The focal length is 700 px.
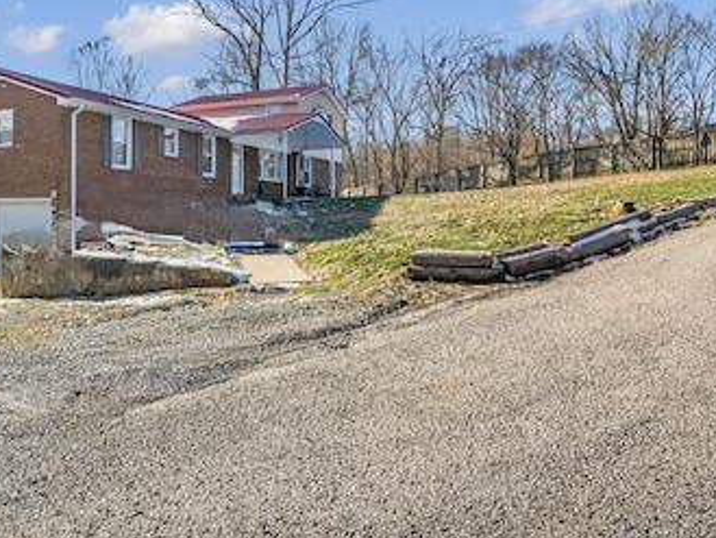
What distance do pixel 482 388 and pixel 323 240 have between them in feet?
35.5

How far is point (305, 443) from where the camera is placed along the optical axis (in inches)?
156

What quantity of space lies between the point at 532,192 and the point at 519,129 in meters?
19.3

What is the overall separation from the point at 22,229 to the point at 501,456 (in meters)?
15.6

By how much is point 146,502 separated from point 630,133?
33752 mm

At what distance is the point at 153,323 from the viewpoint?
7844 mm

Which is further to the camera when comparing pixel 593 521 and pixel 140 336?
pixel 140 336

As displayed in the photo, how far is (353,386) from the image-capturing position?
4.92 m

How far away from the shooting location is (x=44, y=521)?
3.11 m

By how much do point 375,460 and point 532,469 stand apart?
2.42ft

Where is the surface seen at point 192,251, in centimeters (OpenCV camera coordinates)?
(-331, -35, 1373)

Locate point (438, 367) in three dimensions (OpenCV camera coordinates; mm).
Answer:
(543, 682, 5241)

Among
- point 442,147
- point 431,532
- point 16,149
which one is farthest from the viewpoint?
point 442,147

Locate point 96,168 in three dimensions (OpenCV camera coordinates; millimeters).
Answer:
(-6327, -2408, 16201)

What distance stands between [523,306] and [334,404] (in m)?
2.96

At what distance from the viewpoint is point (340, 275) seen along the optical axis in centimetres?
1001

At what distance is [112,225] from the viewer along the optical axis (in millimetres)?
16430

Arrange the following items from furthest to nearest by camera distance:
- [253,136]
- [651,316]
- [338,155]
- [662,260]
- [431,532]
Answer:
[338,155], [253,136], [662,260], [651,316], [431,532]

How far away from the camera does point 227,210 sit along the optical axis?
20908 mm

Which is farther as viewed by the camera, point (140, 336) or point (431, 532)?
point (140, 336)

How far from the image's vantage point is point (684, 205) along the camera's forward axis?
1102 centimetres

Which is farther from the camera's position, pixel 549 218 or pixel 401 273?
pixel 549 218

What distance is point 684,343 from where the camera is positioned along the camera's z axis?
5.35m
